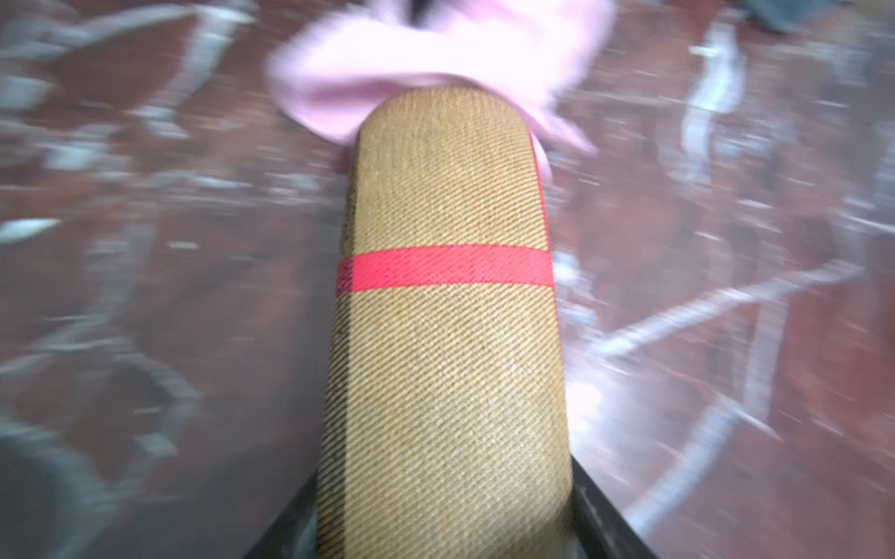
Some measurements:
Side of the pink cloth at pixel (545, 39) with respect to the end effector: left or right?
Right
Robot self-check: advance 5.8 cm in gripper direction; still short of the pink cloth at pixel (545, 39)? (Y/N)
Y
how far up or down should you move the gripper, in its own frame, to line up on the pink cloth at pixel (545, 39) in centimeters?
Up: 12 cm
